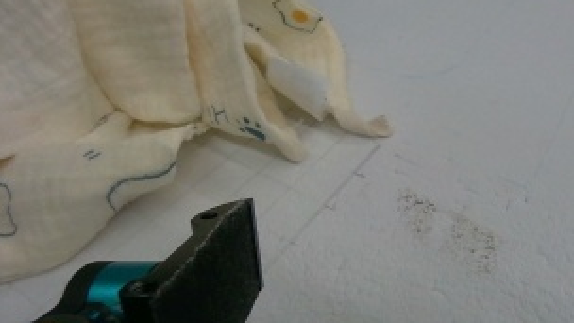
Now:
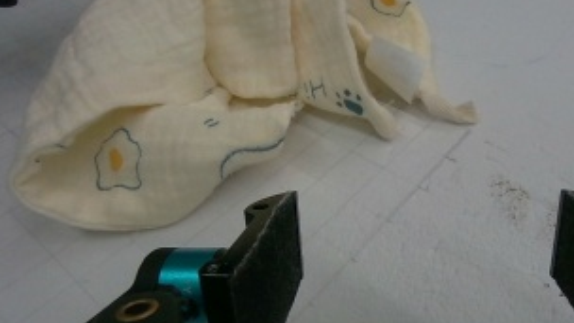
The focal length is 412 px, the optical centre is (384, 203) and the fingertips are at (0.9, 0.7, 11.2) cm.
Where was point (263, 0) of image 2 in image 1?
[156, 25]
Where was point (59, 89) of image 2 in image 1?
out of view
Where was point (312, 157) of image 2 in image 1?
[216, 181]
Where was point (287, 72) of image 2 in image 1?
[188, 99]
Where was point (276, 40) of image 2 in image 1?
[174, 66]
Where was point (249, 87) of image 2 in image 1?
[151, 110]
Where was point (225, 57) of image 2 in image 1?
[122, 79]
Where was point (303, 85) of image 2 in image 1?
[206, 110]
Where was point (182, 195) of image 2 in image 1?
[66, 234]
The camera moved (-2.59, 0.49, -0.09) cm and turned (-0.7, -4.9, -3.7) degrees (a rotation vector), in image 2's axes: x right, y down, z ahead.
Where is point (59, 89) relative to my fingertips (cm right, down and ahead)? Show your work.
In image 1: out of view, so can't triangulate
Depth ≈ 16.0 cm
Right of the camera ≈ -12.8 cm
Down from the camera ≈ -4.5 cm
Offset = (right, down, depth) − fingertips = (-12.8, -4.5, 16.0) − (0.9, 0.7, 11.2) = (-13.7, -5.2, 4.8) cm
Is that point where the fingertips would close? no
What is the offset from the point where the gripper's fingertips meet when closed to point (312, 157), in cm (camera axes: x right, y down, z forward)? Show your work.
In image 1: (216, 181)
Lens distortion: small
Corrected for the turn = (216, 181) rotated by (0.7, 4.9, 3.7) degrees = (258, 167)
Disparity in x = 258 − 312 = -54 px
Pixels from centre = 258 − 384 = -126 px
Depth = (focal length × move right − pixels from centre × move ahead) / disparity = (412 × (-2.59) − (-126) × (-0.09)) / (-54) = (-1067.08 − 11.34) / (-54) = -1078.42 / (-54) = 20.0 cm
Right of the camera = (x − centre x) × depth / focal length = (312 − 384) × 20.0 / 412 = -3.5 cm
Down from the camera = (y − centre y) × depth / focal length = (157 − 203) × 20.0 / 412 = -2.2 cm
Offset = (right, down, depth) − fingertips = (-3.5, -2.2, 20.0) − (0.9, 0.7, 11.2) = (-4.4, -2.9, 8.8) cm
Is that point where the fingertips would close? no
